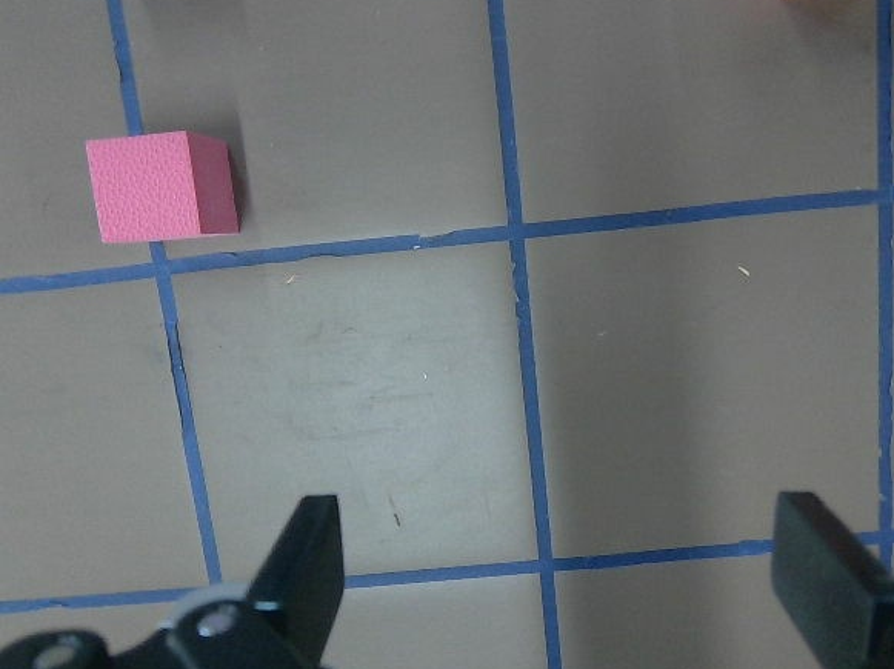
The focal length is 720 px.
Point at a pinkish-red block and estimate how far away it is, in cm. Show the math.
Position in the image: (162, 186)
Opposite edges: (157, 135), (167, 239)
Apparent size = sqrt((167 - 157)^2 + (239 - 135)^2) = 104 px
Physical size: about 5.9 cm
Distance from the camera = focal length * physical size / apparent size = 720 * 5.9 / 104 = 40.8 cm
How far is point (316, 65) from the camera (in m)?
0.46
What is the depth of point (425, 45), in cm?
45.3
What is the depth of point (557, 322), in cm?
48.2
